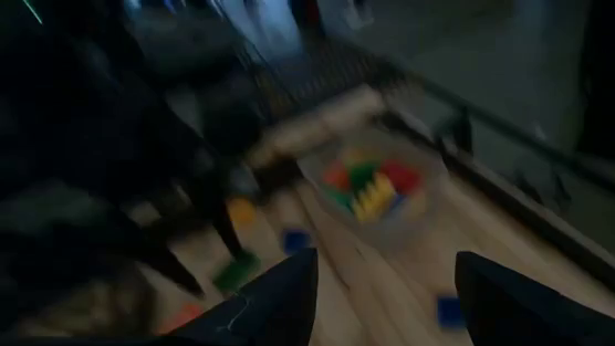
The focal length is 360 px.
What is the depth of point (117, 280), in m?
0.493
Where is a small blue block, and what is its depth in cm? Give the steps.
Pixel: (450, 320)
Edge pixels: (451, 296), (451, 327)
Size in pixels = 327 - 296 = 31 px
Actual size ≈ 3.3 cm
Distance = focal length * actual size / size in pixels = 360 * 3.3 / 31 = 38.3 cm
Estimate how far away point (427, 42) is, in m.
2.871
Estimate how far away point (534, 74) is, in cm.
223.7
